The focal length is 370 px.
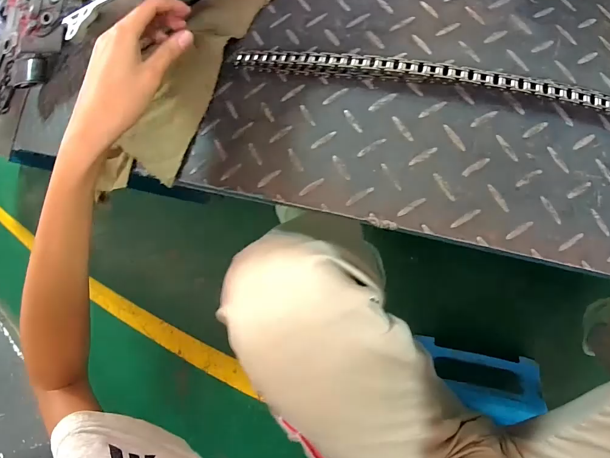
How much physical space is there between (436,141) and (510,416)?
1.579 feet

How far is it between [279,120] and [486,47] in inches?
7.22

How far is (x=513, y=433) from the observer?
41.3cm

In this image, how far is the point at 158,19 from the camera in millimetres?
312

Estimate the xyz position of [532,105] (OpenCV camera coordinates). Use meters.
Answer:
(0.165, -0.094, 0.228)

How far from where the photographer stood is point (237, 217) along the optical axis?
1.055 metres

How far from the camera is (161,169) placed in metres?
0.361

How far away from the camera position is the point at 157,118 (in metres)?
0.373

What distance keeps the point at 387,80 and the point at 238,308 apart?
0.212 m

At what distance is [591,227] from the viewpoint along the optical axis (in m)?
0.205

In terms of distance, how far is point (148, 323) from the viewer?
4.337ft

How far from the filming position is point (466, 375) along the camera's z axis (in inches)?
27.75

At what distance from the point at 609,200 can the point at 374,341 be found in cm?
21.8

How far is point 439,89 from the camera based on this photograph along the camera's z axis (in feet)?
0.849

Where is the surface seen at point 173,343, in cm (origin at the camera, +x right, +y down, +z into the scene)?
(-49.5, 40.9, 126.6)

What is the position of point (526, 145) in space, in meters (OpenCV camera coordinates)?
(0.156, -0.061, 0.229)
